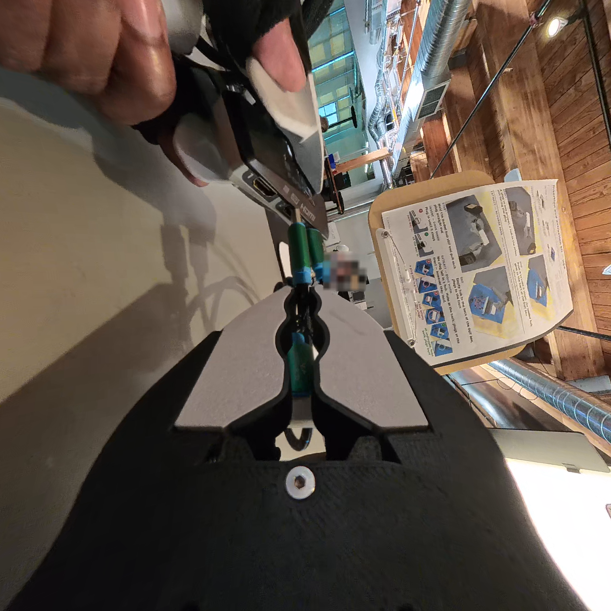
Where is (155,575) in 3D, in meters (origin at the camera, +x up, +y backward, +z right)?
(-0.041, -0.039, -0.023)

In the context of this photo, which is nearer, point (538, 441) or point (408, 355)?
point (408, 355)

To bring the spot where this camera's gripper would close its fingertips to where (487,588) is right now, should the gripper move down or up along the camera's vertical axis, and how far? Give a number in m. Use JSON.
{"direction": "down", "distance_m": 0.050}

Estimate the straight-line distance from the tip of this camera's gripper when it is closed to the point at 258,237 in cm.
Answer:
18.7

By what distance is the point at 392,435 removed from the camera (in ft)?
0.204

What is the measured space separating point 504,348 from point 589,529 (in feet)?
0.862

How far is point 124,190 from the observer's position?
0.132 meters

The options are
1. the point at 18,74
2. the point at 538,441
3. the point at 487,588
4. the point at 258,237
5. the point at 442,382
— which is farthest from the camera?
the point at 538,441

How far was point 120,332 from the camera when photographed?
0.112 metres

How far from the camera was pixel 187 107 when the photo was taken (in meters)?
0.121

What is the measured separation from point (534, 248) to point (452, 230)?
180 mm

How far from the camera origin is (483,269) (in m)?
0.447

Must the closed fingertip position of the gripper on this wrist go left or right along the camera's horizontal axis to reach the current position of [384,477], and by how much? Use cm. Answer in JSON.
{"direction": "right", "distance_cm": 1.6}

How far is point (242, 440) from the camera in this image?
0.198 ft

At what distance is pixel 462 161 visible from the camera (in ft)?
12.869

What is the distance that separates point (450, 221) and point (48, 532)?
536 mm

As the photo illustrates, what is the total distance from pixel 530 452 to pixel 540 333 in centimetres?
20.5

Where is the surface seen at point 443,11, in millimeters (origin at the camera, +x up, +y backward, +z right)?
(2901, -2531, 1362)

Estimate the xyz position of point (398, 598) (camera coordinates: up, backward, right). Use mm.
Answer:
(-43, -37, 14)

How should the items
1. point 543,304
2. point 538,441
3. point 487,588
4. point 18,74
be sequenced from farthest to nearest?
point 543,304
point 538,441
point 18,74
point 487,588

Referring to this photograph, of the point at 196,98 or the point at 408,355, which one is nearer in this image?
the point at 408,355

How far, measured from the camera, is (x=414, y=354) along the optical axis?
0.085 m

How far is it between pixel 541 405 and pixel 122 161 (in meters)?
4.313

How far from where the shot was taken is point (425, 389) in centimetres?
7.3

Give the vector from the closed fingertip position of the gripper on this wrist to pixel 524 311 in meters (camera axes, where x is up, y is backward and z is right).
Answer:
(-0.018, -0.313, 0.391)

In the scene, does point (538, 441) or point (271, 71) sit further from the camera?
point (538, 441)

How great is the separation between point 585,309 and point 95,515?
3.959 metres
